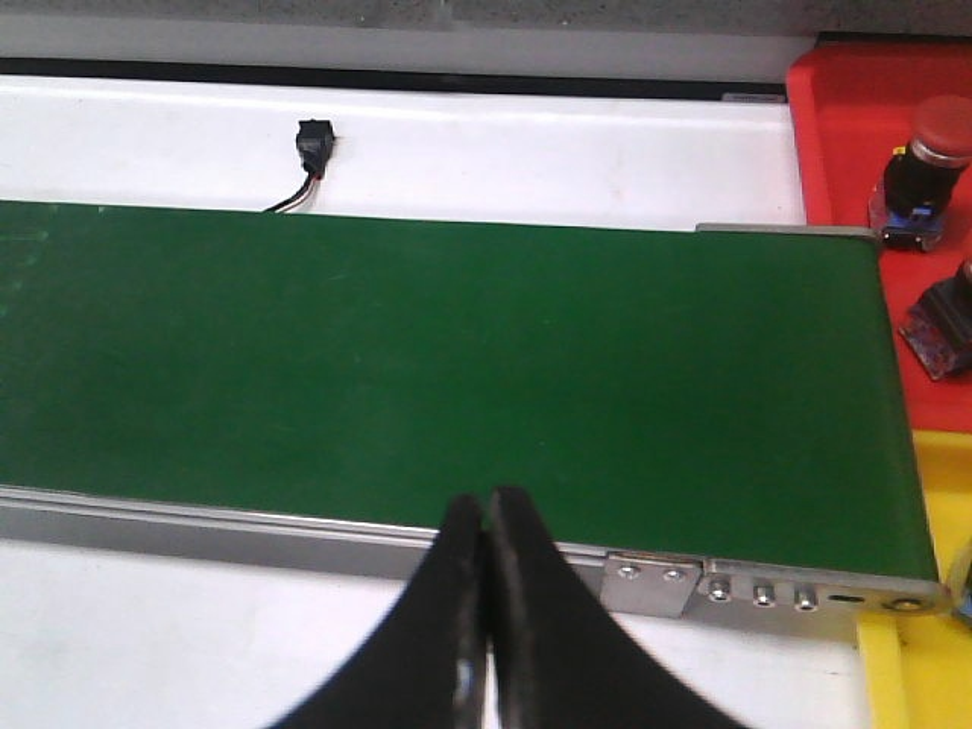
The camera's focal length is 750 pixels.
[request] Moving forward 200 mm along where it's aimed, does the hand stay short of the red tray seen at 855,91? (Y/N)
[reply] Y
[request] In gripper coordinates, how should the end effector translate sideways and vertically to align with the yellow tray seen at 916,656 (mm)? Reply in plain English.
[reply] In the tool frame, pointing the fingers straight at the yellow tray seen at 916,656 calls for a shift of 169 mm right and 149 mm down.
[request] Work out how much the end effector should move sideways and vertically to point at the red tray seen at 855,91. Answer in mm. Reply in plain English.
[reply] The move is 221 mm right and 55 mm up.
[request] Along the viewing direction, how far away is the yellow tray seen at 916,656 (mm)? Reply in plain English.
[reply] Approximately 299 mm.
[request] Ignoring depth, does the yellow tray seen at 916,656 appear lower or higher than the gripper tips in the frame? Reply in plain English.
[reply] The yellow tray seen at 916,656 is lower in the frame.
